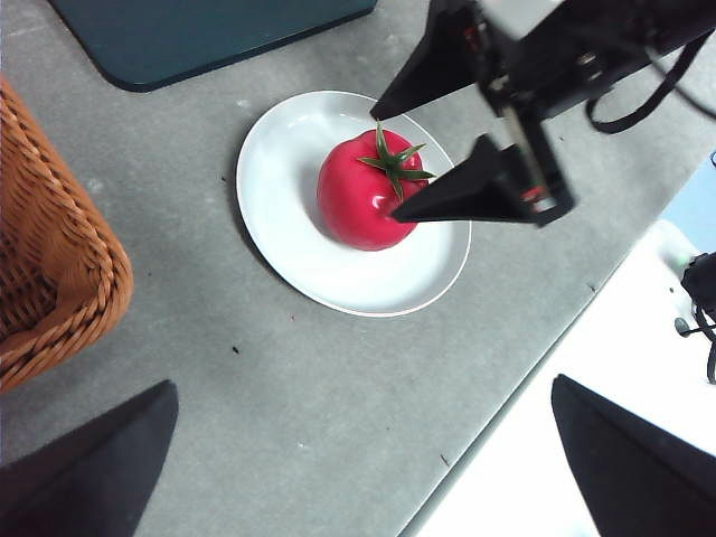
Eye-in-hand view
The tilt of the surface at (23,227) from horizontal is 67°.
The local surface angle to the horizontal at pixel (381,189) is 11°.
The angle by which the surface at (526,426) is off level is 0°.
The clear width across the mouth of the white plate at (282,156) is 177 mm.
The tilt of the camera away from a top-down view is 31°.
